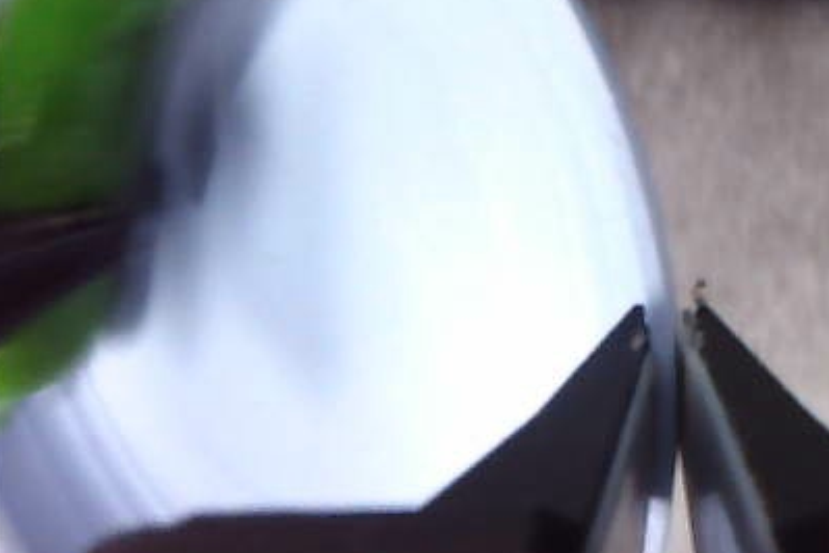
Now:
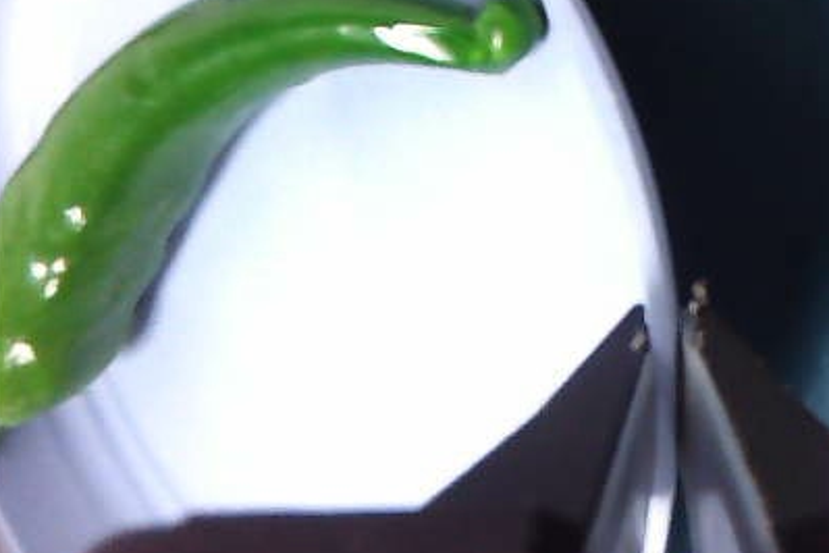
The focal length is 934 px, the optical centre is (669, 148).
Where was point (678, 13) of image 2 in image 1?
out of view
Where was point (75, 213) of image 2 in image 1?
out of view
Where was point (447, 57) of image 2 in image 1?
out of view
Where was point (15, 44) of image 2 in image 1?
out of view
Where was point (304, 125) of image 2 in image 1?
out of view
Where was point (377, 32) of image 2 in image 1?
out of view
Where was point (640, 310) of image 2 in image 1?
on the gripper
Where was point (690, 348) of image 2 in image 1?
on the gripper
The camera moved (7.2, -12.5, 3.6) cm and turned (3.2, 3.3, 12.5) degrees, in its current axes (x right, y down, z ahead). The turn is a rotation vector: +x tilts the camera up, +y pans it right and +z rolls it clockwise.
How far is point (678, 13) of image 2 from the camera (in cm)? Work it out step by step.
In image 1: out of view, so can't triangulate
Depth ≈ 15.6 cm
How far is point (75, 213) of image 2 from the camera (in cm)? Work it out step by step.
In image 1: out of view, so can't triangulate
Depth ≈ 17.3 cm
